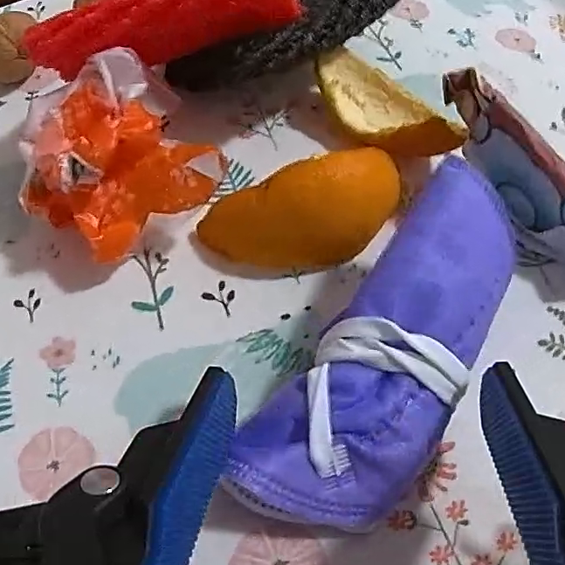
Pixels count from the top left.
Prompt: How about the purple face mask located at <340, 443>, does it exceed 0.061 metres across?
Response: No

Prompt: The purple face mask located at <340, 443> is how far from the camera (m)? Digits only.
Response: 0.108

